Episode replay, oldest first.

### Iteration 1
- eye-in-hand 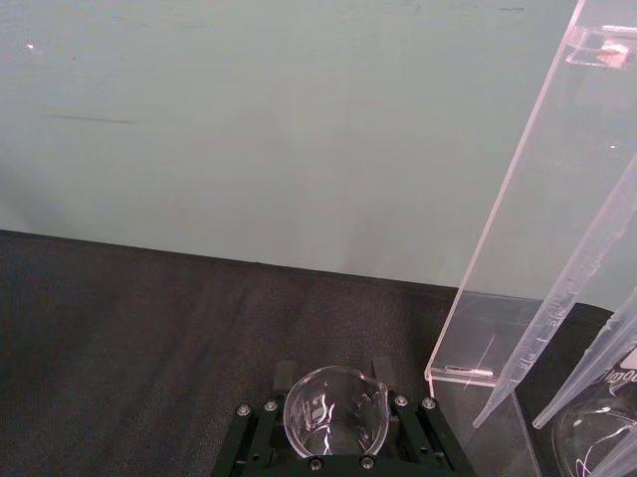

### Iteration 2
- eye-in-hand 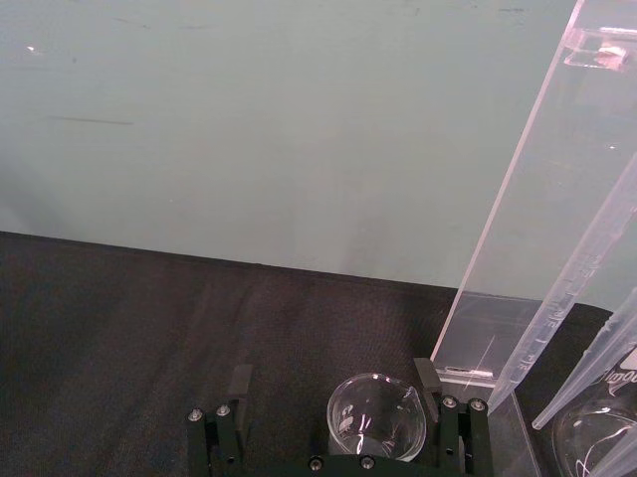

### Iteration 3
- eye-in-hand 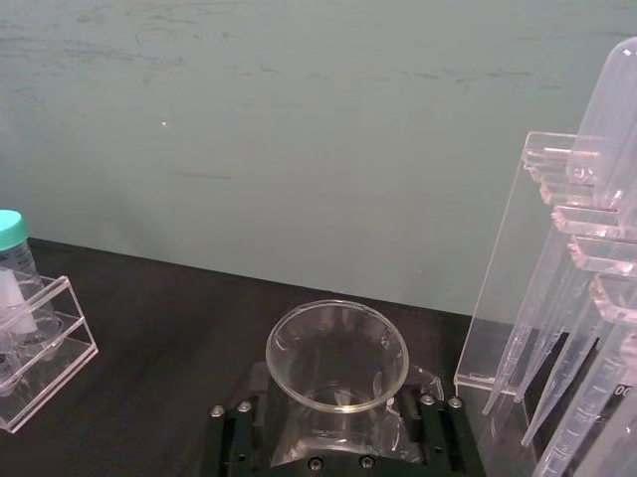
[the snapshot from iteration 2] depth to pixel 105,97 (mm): 513
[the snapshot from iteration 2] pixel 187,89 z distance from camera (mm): 495
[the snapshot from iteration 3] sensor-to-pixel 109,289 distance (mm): 374
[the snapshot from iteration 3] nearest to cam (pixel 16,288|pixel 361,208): pixel 16,288
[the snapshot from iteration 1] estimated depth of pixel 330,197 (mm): 575
